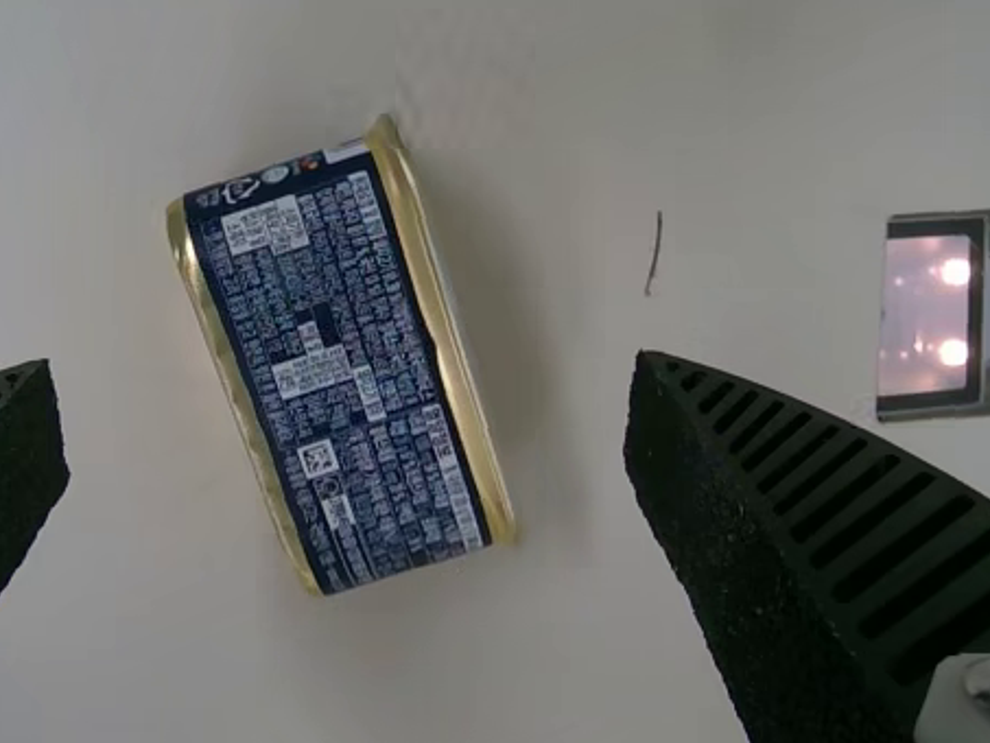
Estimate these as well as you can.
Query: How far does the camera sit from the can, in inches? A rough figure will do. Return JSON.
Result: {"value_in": 7}
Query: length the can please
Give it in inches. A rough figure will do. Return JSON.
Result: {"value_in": 4}
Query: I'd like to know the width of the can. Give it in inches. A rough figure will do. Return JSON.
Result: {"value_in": 2}
